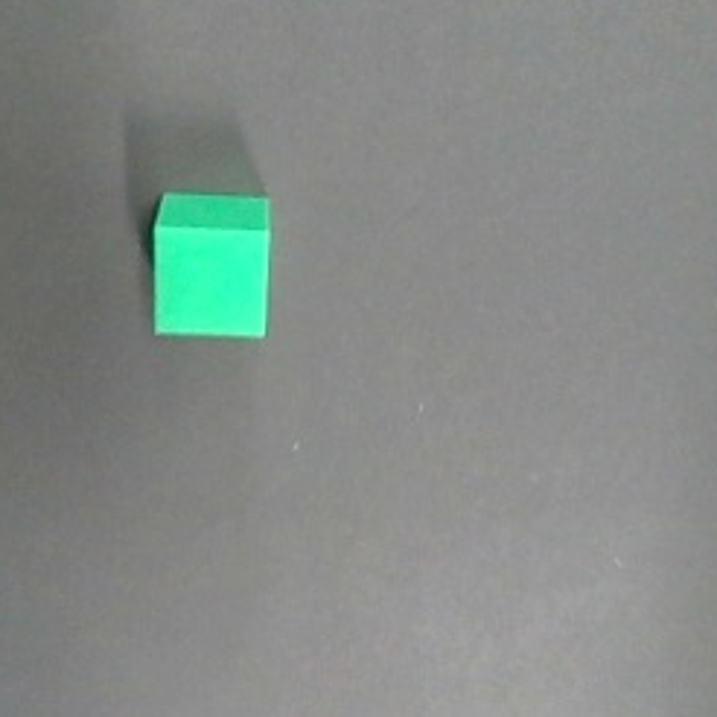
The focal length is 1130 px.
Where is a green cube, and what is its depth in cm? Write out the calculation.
Pixel: (208, 234)
Endpoints: (212, 196), (212, 333)
Apparent span = 333 − 196 = 137 px
True span ≈ 4.3 cm
Distance from the camera = focal length × true span / apparent span = 1130 × 4.3 / 137 = 35.5 cm
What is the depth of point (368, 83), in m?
0.347
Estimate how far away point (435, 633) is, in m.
0.451
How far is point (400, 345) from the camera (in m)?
0.390
